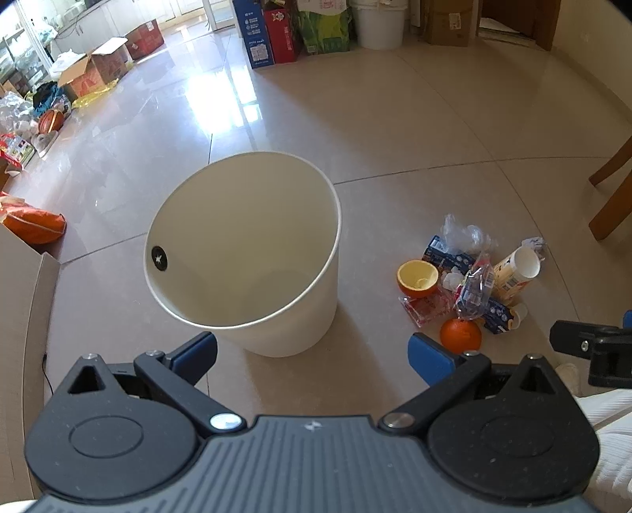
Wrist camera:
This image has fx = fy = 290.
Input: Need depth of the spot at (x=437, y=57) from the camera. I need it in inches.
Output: 37.3 inches
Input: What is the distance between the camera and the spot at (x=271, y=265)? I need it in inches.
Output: 21.4 inches
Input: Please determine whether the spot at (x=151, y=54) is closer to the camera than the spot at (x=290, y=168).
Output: No
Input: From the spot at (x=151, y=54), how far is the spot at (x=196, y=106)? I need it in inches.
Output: 52.9 inches
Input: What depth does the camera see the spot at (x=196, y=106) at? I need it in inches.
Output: 35.7 inches
